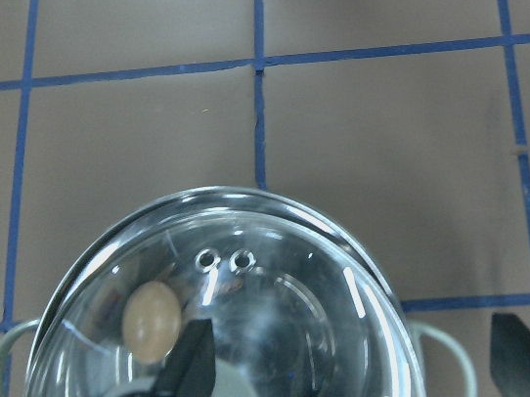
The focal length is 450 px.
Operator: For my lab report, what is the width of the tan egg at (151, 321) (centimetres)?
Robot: I'd say 4.2 cm.
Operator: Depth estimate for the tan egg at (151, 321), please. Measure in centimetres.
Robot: Close to 34.7 cm.
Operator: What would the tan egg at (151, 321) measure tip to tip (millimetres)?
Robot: around 63 mm
